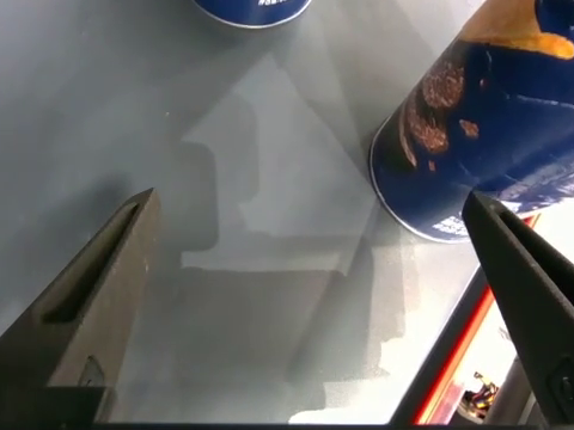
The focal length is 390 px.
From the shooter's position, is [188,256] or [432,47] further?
[432,47]

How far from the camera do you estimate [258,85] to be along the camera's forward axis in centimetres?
17.2

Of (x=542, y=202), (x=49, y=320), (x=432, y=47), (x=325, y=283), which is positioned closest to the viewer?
(x=49, y=320)

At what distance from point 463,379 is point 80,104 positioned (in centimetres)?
18.7

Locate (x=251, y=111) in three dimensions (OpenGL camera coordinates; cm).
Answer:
(-1.5, 4.4, -16.8)

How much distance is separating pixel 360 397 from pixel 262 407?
0.118ft

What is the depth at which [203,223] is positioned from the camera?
151 millimetres

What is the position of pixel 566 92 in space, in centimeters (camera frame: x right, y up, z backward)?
(6.2, 2.7, -8.7)

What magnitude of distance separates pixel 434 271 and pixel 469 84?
8.0cm

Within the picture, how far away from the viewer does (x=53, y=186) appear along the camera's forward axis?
0.147m

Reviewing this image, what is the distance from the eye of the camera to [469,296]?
0.527 feet

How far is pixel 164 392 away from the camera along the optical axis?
0.132 m

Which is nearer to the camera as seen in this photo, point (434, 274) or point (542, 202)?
point (542, 202)

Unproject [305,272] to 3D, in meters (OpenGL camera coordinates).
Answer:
(0.007, -0.023, -0.151)

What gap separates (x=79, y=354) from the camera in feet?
0.243

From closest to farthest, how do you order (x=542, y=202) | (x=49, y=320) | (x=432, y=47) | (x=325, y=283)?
(x=49, y=320) → (x=542, y=202) → (x=325, y=283) → (x=432, y=47)

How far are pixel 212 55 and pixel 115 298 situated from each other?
0.122 m

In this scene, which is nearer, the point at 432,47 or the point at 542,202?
the point at 542,202

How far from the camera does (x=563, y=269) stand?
0.093 m

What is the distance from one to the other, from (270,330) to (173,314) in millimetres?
36

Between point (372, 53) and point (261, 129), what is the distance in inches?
2.67

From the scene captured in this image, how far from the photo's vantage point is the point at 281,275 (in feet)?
0.490

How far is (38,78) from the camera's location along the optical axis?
15.9 cm
